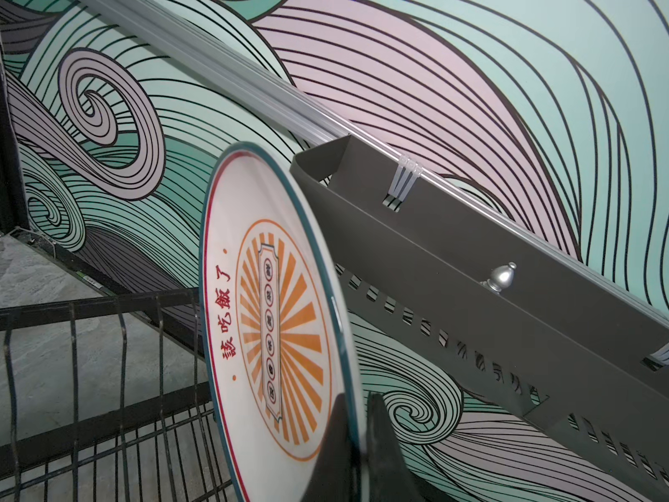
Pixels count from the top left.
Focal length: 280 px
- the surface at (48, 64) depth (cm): 39
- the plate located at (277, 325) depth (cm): 16
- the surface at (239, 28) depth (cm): 29
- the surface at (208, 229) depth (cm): 20
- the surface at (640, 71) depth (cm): 19
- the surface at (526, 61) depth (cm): 21
